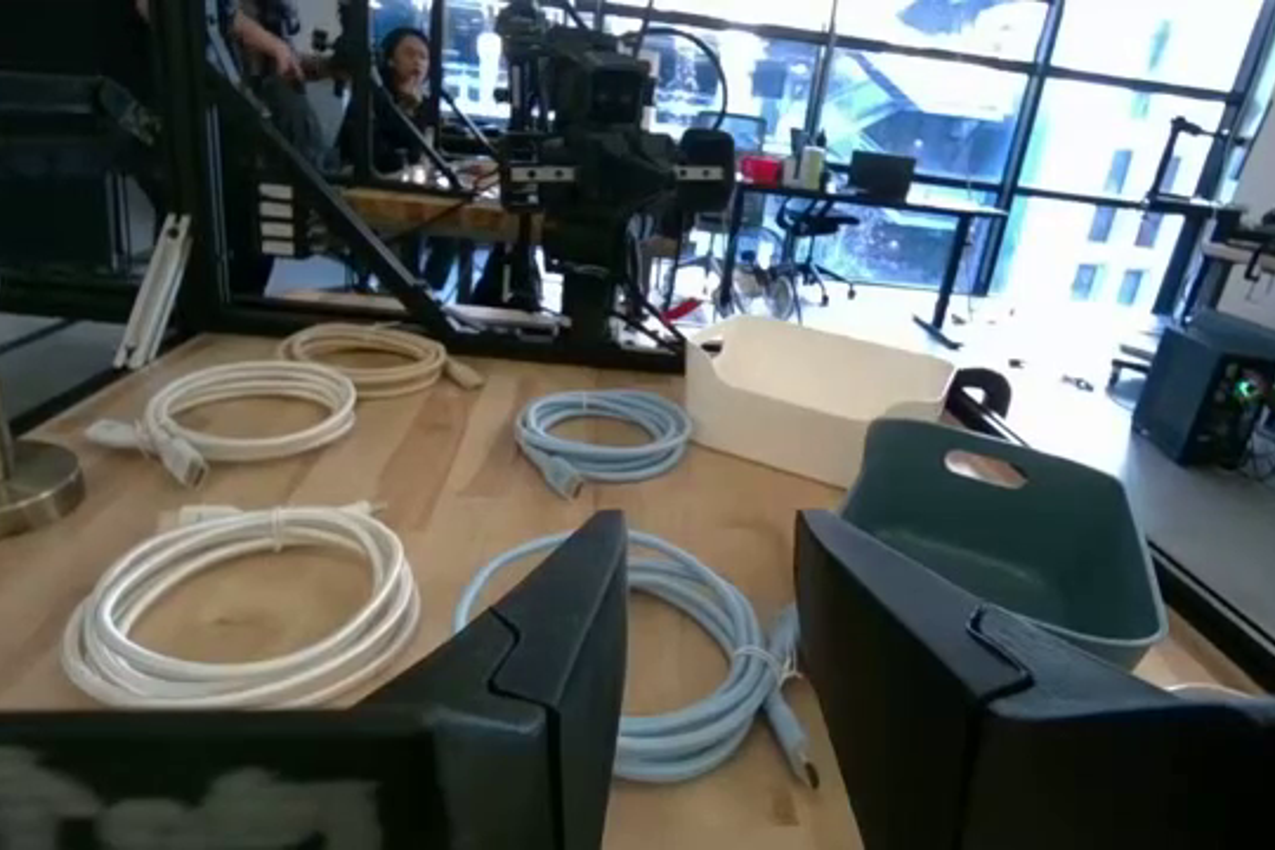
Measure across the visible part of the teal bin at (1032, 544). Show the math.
Actual size ≈ 17.1 cm
Opposite edges: (868, 448), (1157, 592)
Size in pixels = √((1157 − 868)² + (592 − 448)²) = 323 px
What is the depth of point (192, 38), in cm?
62.7
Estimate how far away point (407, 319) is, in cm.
76.6
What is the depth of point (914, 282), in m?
4.666
